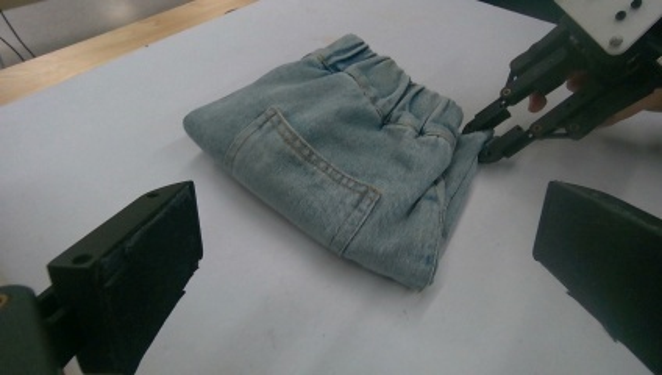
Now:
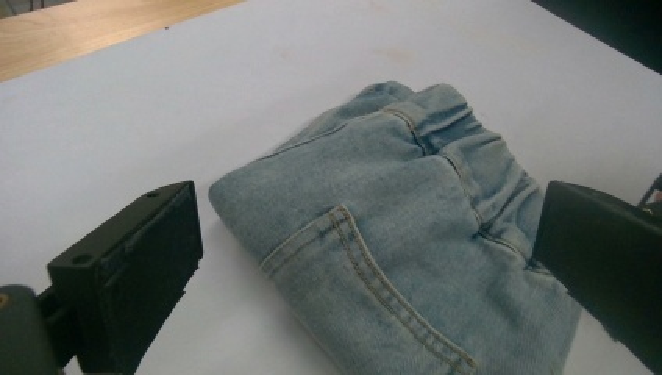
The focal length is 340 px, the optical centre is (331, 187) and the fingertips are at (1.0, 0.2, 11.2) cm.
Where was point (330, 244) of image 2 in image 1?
[266, 130]
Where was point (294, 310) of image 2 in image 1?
[250, 185]
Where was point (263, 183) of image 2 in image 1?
[219, 107]
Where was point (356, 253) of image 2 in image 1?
[282, 129]
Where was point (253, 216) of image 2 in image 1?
[214, 127]
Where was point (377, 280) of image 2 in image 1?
[298, 142]
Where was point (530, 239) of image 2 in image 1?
[419, 118]
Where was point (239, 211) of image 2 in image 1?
[204, 127]
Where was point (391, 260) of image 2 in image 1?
[310, 134]
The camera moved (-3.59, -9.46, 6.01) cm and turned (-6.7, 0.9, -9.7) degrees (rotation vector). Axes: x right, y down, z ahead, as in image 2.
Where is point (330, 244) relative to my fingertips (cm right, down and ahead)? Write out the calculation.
In image 1: (266, 130)
Lens distortion: small
Corrected for the turn = (266, 130) rotated by (6.7, -0.9, 9.7) degrees = (273, 77)
Parallax in y = 77 - 244 = -167 px
Pixels from centre = 77 - 187 = -110 px
Depth = (focal length · move down - pixels from centre · move ahead) / parallax = (340 · (-9.46) - (-110) · 6.01) / (-167) = (-3216.4 - (-661.1)) / (-167) = -2555.3 / (-167) = 15.3 cm
Right of the camera = (x - centre x) · depth / focal length = (330 - 331) · 15.3 / 340 = 0.0 cm
Down from the camera = (y - centre y) · depth / focal length = (244 - 187) · 15.3 / 340 = 2.6 cm
From the fingertips = (right, down, depth) - fingertips = (0.0, 2.6, 15.3) - (1.0, 0.2, 11.2) = (-1.0, 2.4, 4.1) cm
Between the fingers? no
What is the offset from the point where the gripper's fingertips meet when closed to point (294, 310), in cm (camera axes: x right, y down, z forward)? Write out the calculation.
In image 1: (250, 185)
Lens distortion: small
Corrected for the turn = (250, 185) rotated by (6.7, -0.9, 9.7) degrees = (248, 131)
Parallax in y = 131 - 310 = -179 px
Pixels from centre = 131 - 187 = -56 px
Depth = (focal length · move down - pixels from centre · move ahead) / parallax = (340 · (-9.46) - (-56) · 6.01) / (-179) = (-3216.4 - (-336.56)) / (-179) = -2879.84 / (-179) = 16.1 cm
Right of the camera = (x - centre x) · depth / focal length = (294 - 331) · 16.1 / 340 = -1.8 cm
Down from the camera = (y - centre y) · depth / focal length = (310 - 187) · 16.1 / 340 = 5.8 cm
From the fingertips = (right, down, depth) - fingertips = (-1.8, 5.8, 16.1) - (1.0, 0.2, 11.2) = (-2.8, 5.6, 4.9) cm
Between the fingers? no
